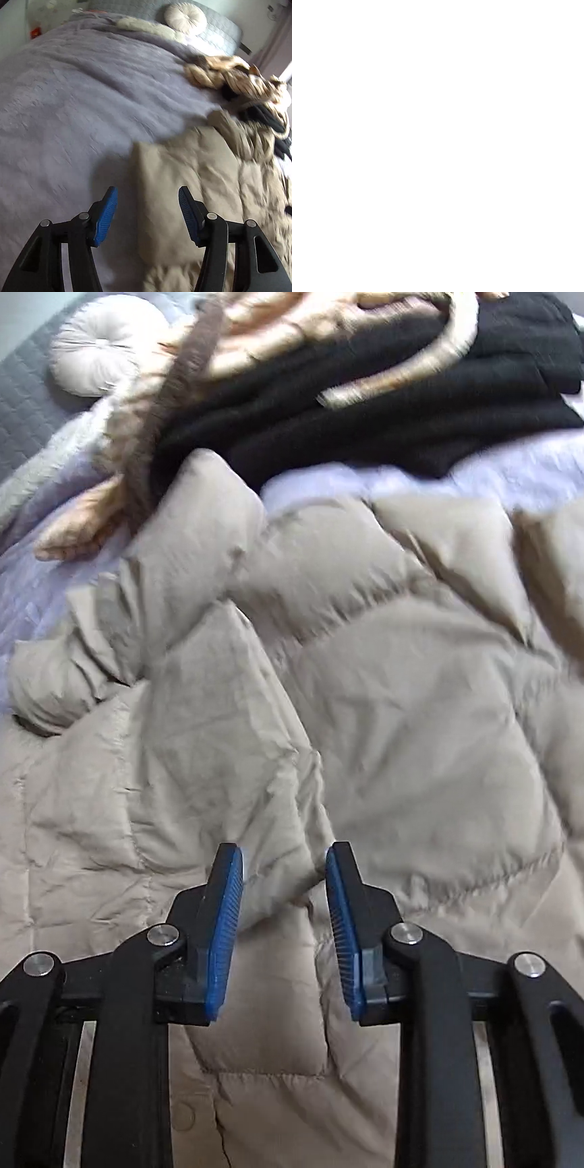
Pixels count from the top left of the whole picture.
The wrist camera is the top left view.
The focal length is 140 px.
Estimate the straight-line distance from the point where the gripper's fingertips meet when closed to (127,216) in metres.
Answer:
0.08

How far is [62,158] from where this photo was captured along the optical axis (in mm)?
191

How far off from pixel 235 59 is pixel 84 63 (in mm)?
653

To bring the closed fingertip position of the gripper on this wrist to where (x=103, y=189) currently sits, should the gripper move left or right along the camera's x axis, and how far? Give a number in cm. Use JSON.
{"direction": "left", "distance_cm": 6.4}

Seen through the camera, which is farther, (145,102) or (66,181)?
(145,102)

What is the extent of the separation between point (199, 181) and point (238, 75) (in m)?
0.44

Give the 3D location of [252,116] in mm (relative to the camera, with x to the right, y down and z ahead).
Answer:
(351, -104, 353)

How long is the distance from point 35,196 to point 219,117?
0.38 m

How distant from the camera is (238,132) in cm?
24.6

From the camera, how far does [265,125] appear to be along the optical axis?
346mm

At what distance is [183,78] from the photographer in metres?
0.44

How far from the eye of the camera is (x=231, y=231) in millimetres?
58

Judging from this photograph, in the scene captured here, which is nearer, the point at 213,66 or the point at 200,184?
the point at 200,184

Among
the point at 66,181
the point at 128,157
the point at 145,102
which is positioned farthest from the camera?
the point at 145,102

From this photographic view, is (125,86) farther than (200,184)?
Yes

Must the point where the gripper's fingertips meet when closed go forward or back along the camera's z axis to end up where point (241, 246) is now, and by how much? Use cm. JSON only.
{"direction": "back", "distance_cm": 8.1}

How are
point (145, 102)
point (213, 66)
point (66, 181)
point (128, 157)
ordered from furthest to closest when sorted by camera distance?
point (213, 66) > point (145, 102) > point (128, 157) > point (66, 181)

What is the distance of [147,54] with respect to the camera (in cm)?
51.2

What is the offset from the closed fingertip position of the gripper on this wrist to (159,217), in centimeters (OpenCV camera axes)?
(1.3, 3.8, 1.2)

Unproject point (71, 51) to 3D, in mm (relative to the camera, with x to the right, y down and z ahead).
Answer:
(-296, -381, 396)

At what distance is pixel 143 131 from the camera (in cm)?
26.4

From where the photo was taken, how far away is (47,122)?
214mm

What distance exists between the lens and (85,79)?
30.7 centimetres

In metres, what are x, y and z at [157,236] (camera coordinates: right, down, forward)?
(0.012, 0.098, 0.128)

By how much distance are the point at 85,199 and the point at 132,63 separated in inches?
16.86

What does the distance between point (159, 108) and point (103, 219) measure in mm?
275

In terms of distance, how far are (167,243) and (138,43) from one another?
2.598 feet
